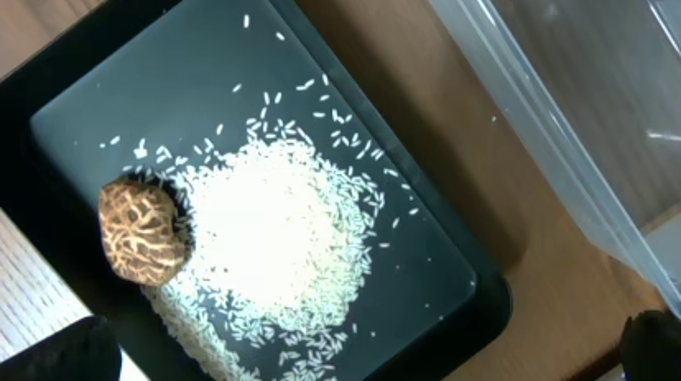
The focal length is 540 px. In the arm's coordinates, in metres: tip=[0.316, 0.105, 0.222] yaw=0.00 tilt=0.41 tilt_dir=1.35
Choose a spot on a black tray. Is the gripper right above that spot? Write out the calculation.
Black tray: pixel (78, 97)
Where the gripper would land: (335, 187)
Error right in the picture ≈ -0.151 m
Error up in the picture ≈ 0.053 m
Picture right, in the arm's axes = (cos(yaw), sin(yaw)) = (cos(0.00), sin(0.00)) = (1.000, 0.000)
Picture up, in the arm's axes = (-sin(yaw), cos(yaw)) = (0.000, 1.000)
Move = error right × picture right + error up × picture up = -0.151 × (1.000, 0.000) + 0.053 × (0.000, 1.000) = (-0.151, 0.053) m
New position = tip + move = (0.316, 0.105) + (-0.151, 0.053) = (0.165, 0.158) m
Length of the move = √((-0.151)² + 0.053²) = 0.160 m
Lined up (within 0.02 m)? 0.160 ≥ 0.02, so no
